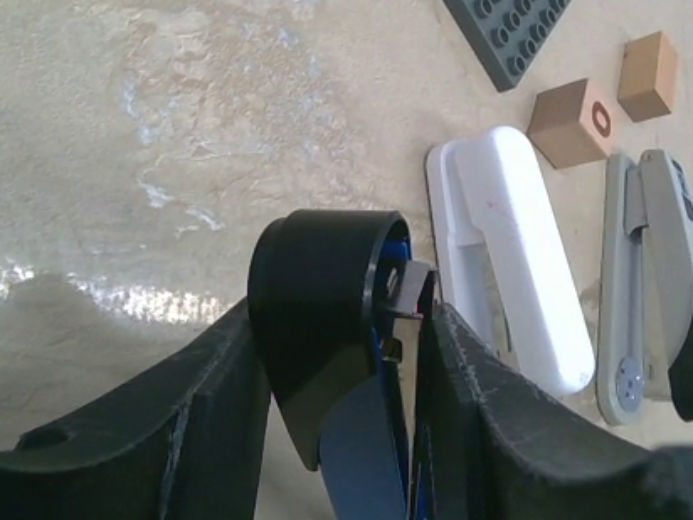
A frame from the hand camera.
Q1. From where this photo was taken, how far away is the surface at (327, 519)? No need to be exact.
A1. 22 centimeters

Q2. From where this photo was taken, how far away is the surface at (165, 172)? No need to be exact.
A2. 19 centimeters

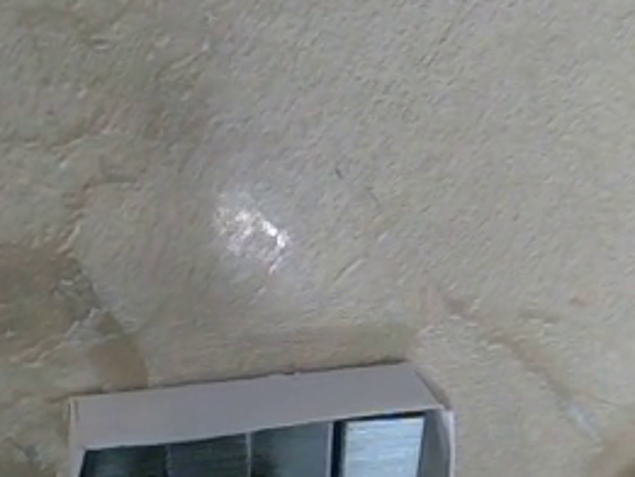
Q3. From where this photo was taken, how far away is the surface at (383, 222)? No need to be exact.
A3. 14 centimeters

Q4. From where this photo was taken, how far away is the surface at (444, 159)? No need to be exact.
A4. 14 centimeters

